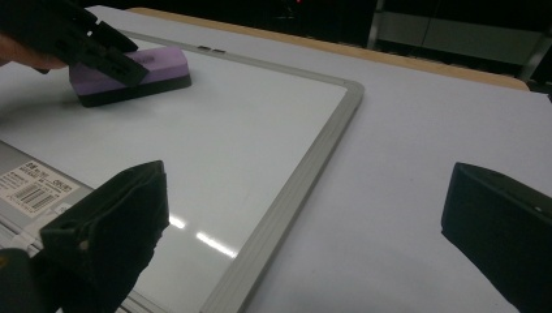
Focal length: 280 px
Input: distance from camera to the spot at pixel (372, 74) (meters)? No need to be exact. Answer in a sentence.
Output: The spot at pixel (372, 74) appears at a camera distance of 0.36 m.
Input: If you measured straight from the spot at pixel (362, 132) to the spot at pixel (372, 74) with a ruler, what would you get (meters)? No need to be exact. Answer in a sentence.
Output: In the real scene, the spot at pixel (362, 132) and the spot at pixel (372, 74) are separated by 0.13 m, point to point.
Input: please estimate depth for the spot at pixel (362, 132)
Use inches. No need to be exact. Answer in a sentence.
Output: Relative to the camera, the spot at pixel (362, 132) sits at a depth of 10 in.
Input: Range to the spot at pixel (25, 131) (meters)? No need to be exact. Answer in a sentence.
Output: The spot at pixel (25, 131) sits 0.25 m from the camera.
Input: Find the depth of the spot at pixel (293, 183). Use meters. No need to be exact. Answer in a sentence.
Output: Looking through the camera, the spot at pixel (293, 183) is about 0.20 m away.
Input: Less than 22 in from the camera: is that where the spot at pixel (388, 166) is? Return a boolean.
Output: True
